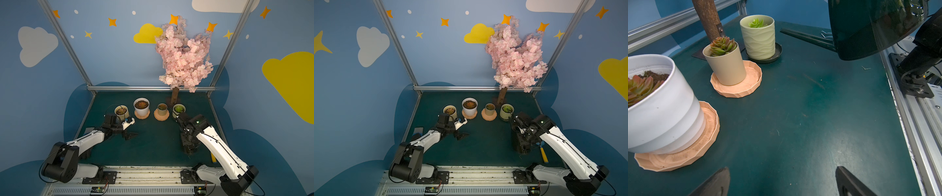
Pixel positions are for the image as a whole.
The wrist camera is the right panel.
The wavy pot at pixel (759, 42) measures 10.1 cm across.
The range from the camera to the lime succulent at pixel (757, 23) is 35.2 cm.
